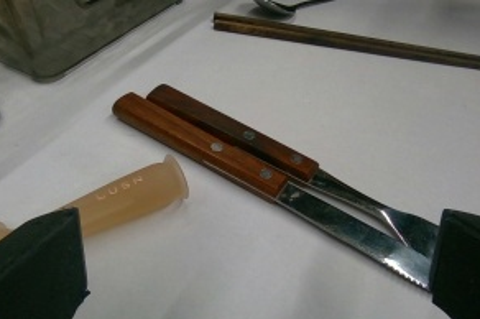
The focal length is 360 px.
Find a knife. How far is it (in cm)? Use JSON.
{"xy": [138, 112], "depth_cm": 18.3}
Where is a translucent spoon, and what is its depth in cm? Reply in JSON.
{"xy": [153, 186], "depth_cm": 14.9}
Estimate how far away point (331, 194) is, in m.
0.168
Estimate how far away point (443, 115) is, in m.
0.223
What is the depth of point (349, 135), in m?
0.202
